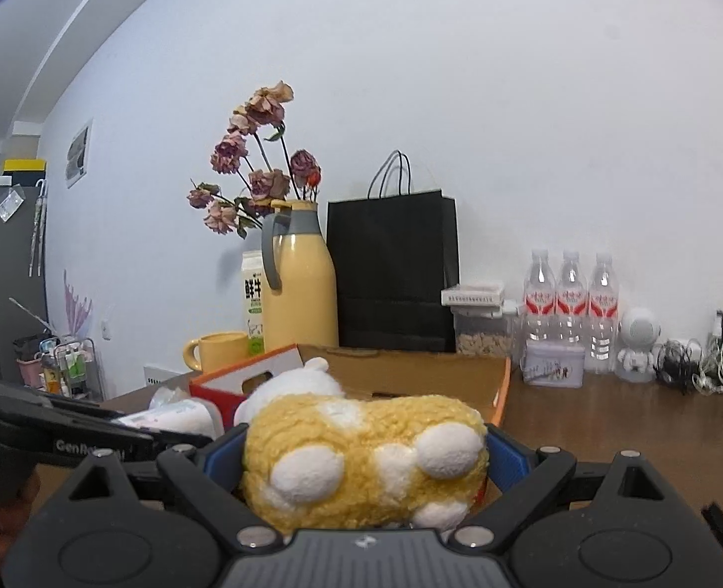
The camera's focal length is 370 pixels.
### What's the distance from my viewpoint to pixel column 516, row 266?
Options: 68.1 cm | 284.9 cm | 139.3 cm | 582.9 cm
68.1 cm

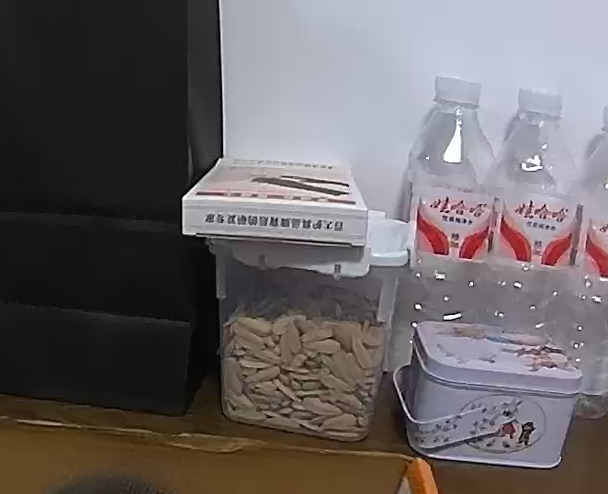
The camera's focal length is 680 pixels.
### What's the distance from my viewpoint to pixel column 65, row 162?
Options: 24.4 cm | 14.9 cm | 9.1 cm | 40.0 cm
40.0 cm

